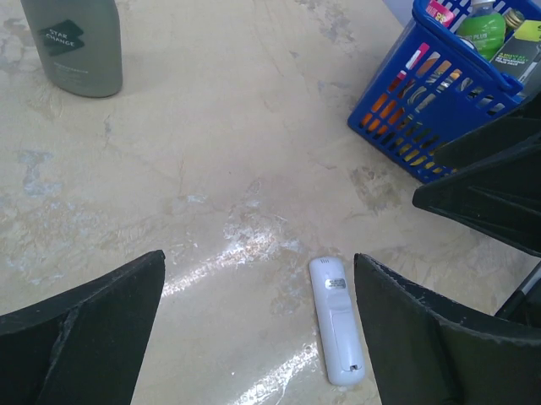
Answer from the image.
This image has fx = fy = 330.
[INFO] the remote near x=339, y=331 real width: 0.042 m.
[INFO] length of the remote near x=339, y=331: 0.141 m.
[INFO] camera-to-blue basket near x=416, y=109 distance: 0.448 m.
